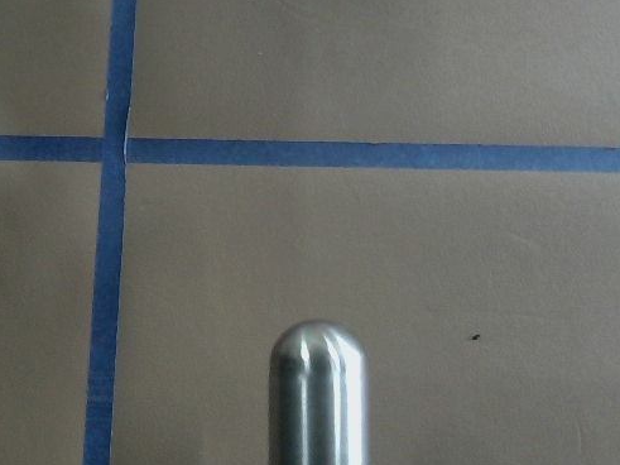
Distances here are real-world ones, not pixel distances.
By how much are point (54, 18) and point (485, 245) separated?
18.7cm

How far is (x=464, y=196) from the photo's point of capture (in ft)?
0.73

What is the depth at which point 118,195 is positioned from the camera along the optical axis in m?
0.22

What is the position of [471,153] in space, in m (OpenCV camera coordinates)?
(0.061, -0.030, 0.225)

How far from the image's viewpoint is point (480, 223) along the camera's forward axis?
22.2 cm

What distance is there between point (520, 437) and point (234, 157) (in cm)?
14.5

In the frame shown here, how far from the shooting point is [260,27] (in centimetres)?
22.9

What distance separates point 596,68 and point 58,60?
0.679 feet

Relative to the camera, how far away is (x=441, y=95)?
227mm

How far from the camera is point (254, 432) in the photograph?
8.24 inches

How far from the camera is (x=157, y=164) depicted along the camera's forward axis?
221 millimetres

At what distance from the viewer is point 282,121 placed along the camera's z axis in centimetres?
22.4

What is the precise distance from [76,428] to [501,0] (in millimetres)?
227

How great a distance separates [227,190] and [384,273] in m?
0.07

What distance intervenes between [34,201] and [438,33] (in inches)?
6.59

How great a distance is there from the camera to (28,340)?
0.692 feet

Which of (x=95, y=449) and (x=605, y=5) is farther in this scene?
(x=605, y=5)

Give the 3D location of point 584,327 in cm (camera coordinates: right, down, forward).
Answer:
(9.9, 3.5, 21.8)

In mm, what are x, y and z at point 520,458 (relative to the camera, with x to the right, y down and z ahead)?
(75, 80, 212)

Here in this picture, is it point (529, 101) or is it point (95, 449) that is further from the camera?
point (529, 101)

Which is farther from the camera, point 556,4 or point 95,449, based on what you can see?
point 556,4
